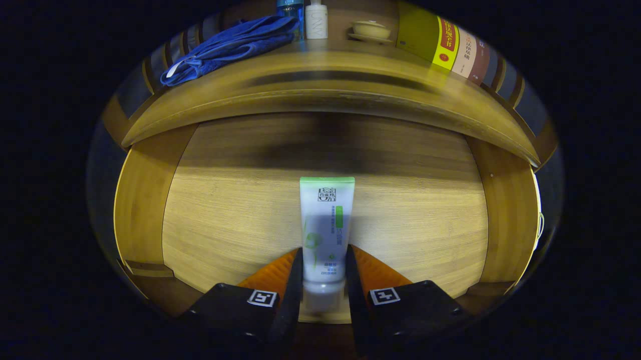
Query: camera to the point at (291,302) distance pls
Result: 64 millimetres
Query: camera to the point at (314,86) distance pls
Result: 113 millimetres
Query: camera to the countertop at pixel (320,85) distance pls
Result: 114 millimetres
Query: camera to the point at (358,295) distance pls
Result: 69 millimetres
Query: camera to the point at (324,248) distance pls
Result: 113 millimetres
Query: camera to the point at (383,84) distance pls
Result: 116 millimetres
